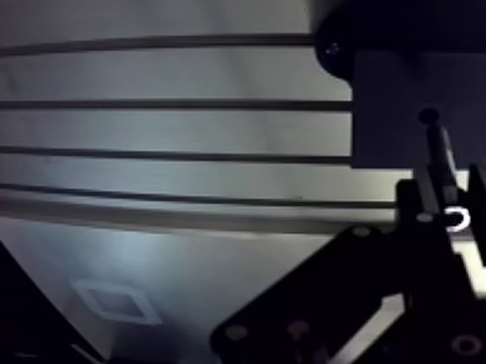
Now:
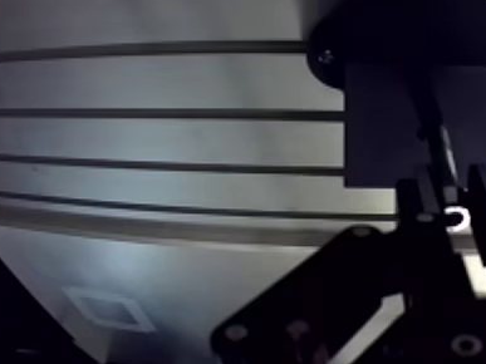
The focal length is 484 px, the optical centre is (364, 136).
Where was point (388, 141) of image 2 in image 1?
[392, 123]
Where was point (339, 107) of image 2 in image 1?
[347, 97]
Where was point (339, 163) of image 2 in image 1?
[346, 152]
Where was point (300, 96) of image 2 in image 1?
[307, 86]
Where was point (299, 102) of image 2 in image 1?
[307, 93]
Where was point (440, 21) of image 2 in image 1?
[438, 15]
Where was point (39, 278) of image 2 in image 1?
[47, 270]
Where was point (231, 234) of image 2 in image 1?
[239, 223]
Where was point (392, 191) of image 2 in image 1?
[393, 179]
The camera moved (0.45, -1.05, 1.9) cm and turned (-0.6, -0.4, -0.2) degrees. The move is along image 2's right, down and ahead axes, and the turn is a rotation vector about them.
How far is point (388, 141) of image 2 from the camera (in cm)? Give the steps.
In image 1: (392, 123)
Lens distortion: small
Without the rotation = (392, 123) rotated by (0.6, 0.4, 0.2) degrees = (395, 118)
Shift in y = 118 - 141 = -23 px
Pixels from centre = 118 - 136 = -18 px
Depth = (focal length · move down - pixels from centre · move ahead) / shift = (484 · (-1.05) - (-18) · 1.9) / (-23) = (-508.2 - (-34.2)) / (-23) = -474 / (-23) = 20.6 cm
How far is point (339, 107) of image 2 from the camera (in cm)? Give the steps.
In image 1: (347, 97)
Lens distortion: small
Without the rotation = (347, 97) rotated by (0.6, 0.4, 0.2) degrees = (351, 92)
Shift in y = 92 - 107 = -15 px
Pixels from centre = 92 - 136 = -44 px
Depth = (focal length · move down - pixels from centre · move ahead) / shift = (484 · (-1.05) - (-44) · 1.9) / (-15) = (-508.2 - (-83.6)) / (-15) = -424.6 / (-15) = 28.3 cm
